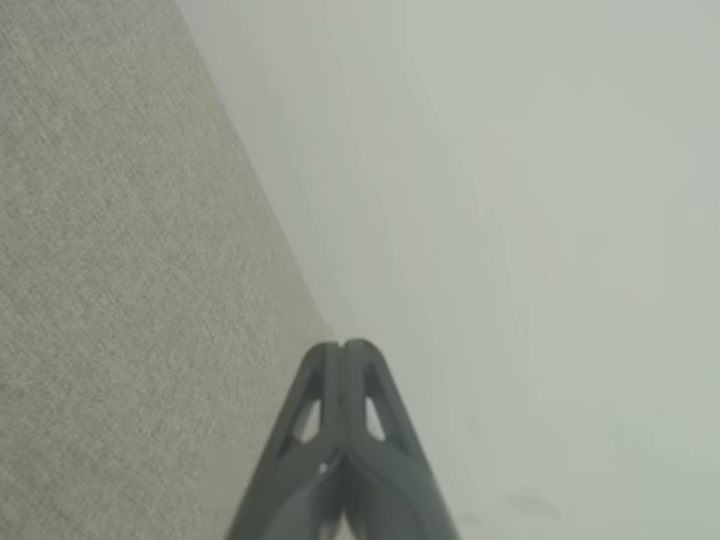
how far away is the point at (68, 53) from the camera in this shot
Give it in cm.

approximately 23.5 cm

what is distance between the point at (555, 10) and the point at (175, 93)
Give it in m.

approximately 0.305 m

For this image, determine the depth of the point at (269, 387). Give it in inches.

approximately 12.4 in

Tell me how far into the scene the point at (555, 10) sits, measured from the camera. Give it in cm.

approximately 46.9 cm

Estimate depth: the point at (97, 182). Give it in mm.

approximately 231 mm

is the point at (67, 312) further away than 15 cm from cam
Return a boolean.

true

